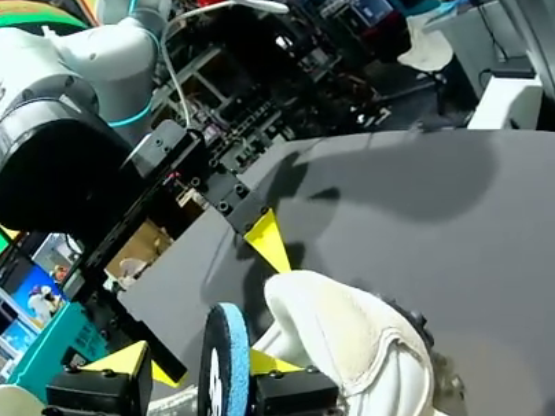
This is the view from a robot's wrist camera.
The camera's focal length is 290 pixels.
(1) Range to the spot at pixel x=241, y=346 (m)? Roughly is fine.
Solution: Close to 0.08 m.
(2) I'd like the distance from the camera to the spot at pixel x=357, y=170. [m] Roughly is fine.
Solution: About 0.39 m from the camera.
(3) Estimate the true distance between the spot at pixel x=357, y=170 and the spot at pixel x=241, y=346. [m] Roughly is fine.
Solution: They're about 0.35 m apart.
